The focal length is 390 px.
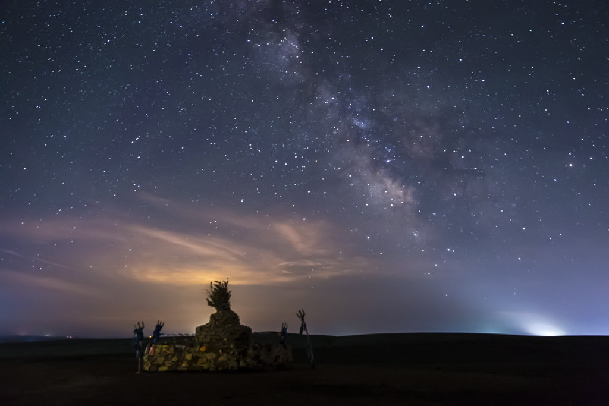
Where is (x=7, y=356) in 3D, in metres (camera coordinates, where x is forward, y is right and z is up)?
(32.34, -24.76, -12.84)

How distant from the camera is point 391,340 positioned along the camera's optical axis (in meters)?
50.0

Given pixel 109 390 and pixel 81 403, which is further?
pixel 109 390

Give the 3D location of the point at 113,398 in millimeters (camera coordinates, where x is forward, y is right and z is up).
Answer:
(11844, -5835, -5972)

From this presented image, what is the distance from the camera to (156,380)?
16422 mm

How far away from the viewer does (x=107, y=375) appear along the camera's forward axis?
61.0 feet

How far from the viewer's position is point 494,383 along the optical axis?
48.7ft

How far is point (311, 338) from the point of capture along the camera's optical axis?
5884 cm

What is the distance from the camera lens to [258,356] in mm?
20641

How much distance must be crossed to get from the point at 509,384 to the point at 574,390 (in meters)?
2.14

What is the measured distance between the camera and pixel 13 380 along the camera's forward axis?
54.9 feet

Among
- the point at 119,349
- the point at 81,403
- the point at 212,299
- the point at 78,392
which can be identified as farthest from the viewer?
the point at 119,349

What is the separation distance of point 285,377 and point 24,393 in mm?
9678

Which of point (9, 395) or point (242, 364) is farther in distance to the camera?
point (242, 364)

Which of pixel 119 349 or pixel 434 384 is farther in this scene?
pixel 119 349

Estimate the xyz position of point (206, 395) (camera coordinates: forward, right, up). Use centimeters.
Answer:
(1221, -308, -606)

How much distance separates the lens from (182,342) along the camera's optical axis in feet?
74.3

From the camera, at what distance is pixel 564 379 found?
1588 cm

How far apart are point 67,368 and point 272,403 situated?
653 inches

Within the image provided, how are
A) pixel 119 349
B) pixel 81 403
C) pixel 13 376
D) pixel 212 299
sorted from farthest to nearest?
pixel 119 349 → pixel 212 299 → pixel 13 376 → pixel 81 403

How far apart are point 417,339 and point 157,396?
44.5 m

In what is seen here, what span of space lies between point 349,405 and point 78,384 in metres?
11.1

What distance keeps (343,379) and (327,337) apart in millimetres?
44091
